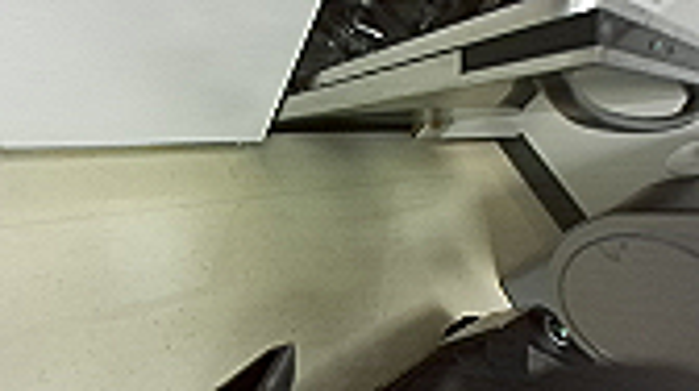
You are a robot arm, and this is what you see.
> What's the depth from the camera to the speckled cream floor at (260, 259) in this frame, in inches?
33.7 inches
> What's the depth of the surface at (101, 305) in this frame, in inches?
26.9 inches
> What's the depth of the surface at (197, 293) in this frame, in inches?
30.0 inches
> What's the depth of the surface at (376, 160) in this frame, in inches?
48.1 inches
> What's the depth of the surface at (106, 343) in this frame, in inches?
25.8 inches
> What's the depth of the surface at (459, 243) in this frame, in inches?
46.0 inches
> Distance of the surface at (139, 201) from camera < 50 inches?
yes
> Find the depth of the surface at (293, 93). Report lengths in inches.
32.5 inches
